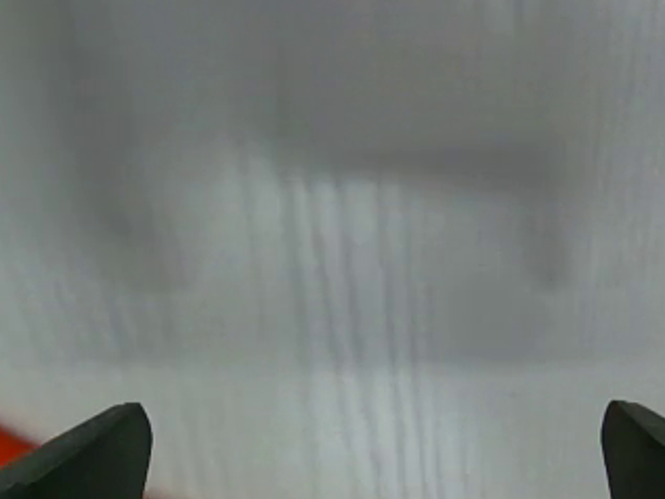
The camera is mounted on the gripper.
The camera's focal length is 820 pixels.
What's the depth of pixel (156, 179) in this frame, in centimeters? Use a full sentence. Pixel (156, 179) is at a depth of 15.5 cm.
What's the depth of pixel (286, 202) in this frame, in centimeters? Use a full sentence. Pixel (286, 202) is at a depth of 15.7 cm.
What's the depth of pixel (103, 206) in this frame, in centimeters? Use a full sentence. Pixel (103, 206) is at a depth of 15.8 cm.
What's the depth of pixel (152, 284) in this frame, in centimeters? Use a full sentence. Pixel (152, 284) is at a depth of 16.7 cm.
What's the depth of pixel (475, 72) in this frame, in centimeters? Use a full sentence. Pixel (475, 72) is at a depth of 14.2 cm.
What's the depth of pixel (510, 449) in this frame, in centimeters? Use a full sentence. Pixel (510, 449) is at a depth of 18.8 cm.
